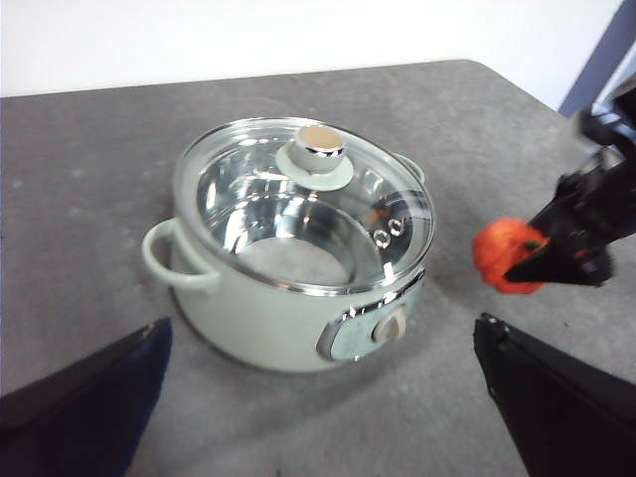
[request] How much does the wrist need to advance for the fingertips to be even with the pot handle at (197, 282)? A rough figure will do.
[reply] 20 cm
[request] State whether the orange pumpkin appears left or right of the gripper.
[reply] right
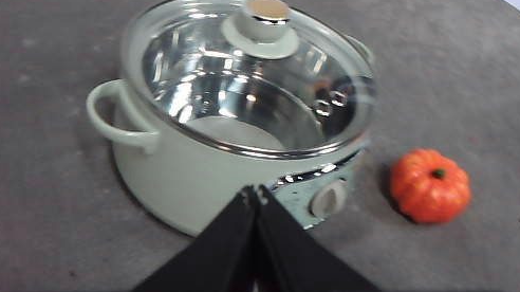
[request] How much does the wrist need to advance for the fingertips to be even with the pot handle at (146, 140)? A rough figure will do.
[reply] 22 cm
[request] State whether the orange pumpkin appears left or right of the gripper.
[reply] right
